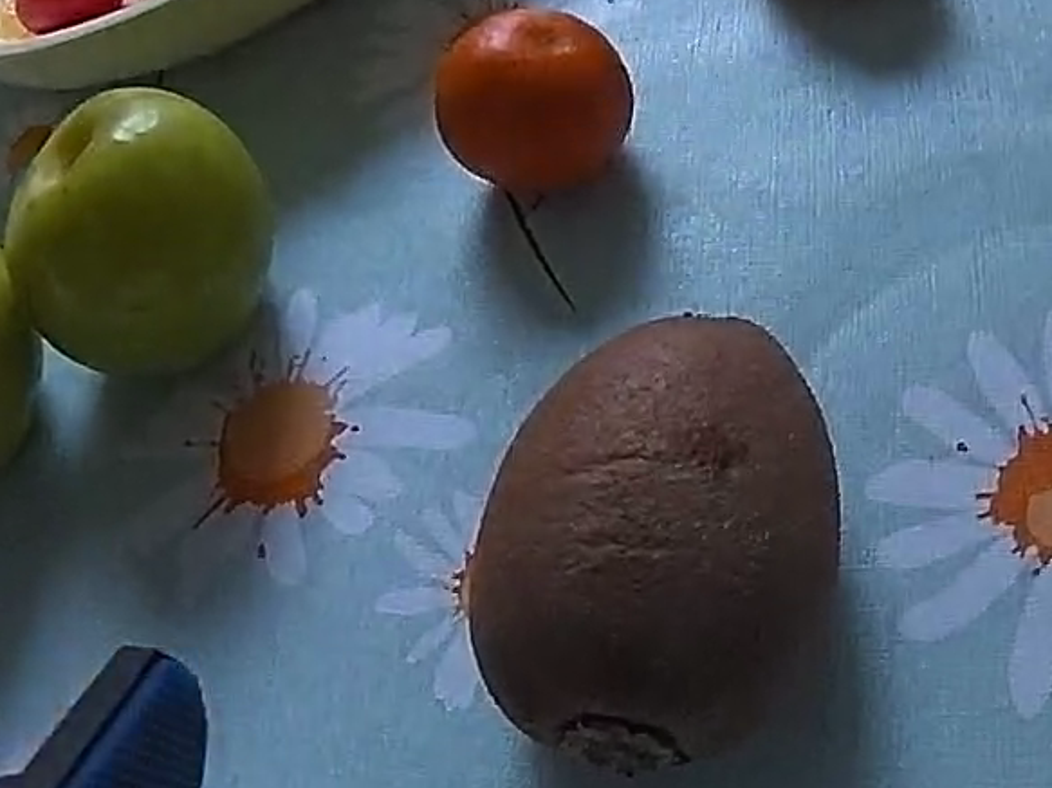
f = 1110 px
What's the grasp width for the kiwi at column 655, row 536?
approximately 5 cm
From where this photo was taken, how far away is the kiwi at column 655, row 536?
approximately 13 cm
